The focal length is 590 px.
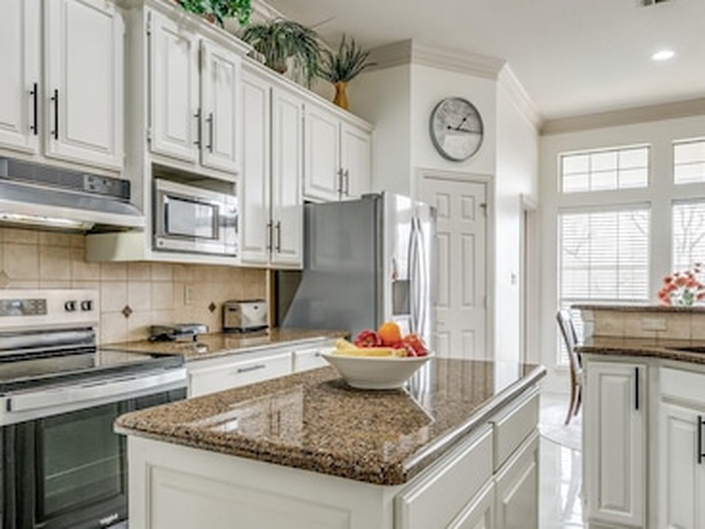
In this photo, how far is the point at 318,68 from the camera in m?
3.98

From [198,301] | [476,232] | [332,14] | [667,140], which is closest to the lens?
[198,301]

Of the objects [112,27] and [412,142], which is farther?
[412,142]

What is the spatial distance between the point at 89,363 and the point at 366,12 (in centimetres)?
300

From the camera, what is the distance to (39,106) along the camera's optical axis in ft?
7.16

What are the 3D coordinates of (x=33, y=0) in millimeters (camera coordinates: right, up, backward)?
(-1186, 972, -2176)

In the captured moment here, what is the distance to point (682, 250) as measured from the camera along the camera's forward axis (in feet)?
19.9

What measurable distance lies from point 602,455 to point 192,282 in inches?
89.4

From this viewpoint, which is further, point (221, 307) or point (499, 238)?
point (499, 238)

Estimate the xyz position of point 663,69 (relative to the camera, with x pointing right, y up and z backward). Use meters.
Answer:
(2.62, 1.64, -5.25)

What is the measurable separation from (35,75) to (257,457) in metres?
1.84

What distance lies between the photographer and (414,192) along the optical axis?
14.7 ft

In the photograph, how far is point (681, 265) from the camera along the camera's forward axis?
605 cm

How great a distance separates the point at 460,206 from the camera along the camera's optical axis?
190 inches

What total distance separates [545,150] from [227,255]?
4.67m

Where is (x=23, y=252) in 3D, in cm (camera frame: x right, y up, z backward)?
(-137, 5, -240)

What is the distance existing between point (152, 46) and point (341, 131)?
1798 mm

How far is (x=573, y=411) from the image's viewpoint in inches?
196

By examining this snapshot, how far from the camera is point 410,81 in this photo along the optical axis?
4.52 meters

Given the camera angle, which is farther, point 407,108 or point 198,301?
point 407,108

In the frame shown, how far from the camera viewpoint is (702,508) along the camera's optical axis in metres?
2.40

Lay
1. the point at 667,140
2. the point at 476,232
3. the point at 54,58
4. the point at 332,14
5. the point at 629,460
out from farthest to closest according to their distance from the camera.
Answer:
the point at 667,140
the point at 476,232
the point at 332,14
the point at 629,460
the point at 54,58

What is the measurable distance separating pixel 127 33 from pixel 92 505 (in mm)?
1950
